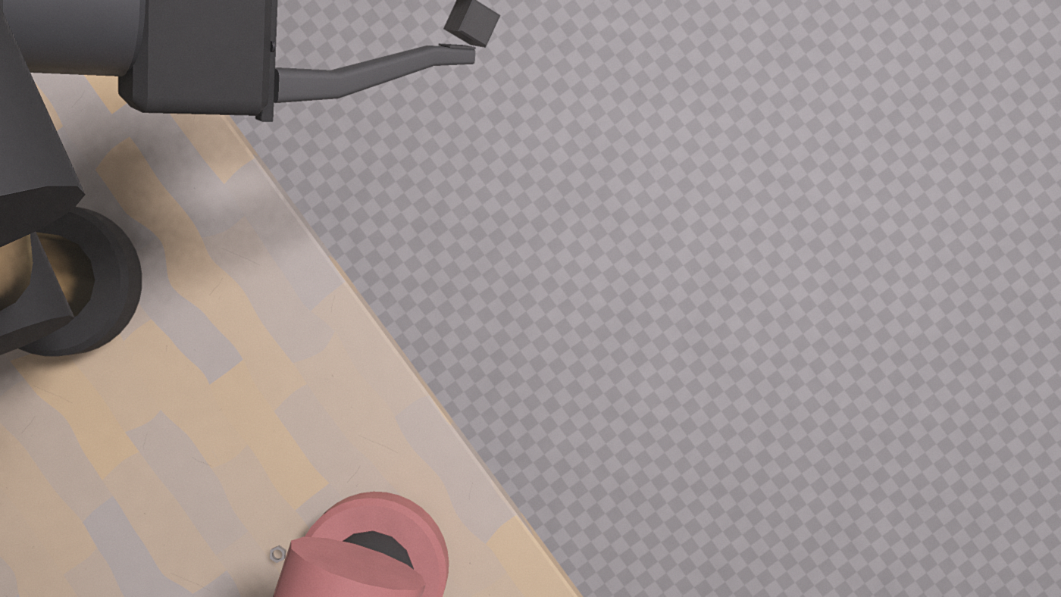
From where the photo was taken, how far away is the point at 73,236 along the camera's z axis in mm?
771

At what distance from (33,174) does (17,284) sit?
0.246 meters

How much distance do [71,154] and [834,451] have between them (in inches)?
44.65

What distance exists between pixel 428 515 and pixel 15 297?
300 millimetres

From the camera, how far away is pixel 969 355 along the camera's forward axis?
1629 mm

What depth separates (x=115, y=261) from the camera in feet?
2.528

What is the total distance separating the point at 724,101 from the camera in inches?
64.14

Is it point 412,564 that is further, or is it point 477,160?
point 477,160

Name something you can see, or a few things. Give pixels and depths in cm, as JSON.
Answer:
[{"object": "block", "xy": [471, 22], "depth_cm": 59.1}]

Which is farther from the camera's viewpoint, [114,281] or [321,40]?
[321,40]

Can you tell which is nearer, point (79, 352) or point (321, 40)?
point (79, 352)

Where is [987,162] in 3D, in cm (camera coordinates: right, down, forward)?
(61.9, -18.4, 162.9)

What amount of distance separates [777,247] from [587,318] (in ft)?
0.903

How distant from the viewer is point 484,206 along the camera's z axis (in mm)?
1629

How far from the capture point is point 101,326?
0.771 metres

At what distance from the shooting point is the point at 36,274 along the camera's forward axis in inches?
25.90

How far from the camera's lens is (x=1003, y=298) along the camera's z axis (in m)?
1.629

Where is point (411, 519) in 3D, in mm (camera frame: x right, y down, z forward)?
(-76, 142, 771)
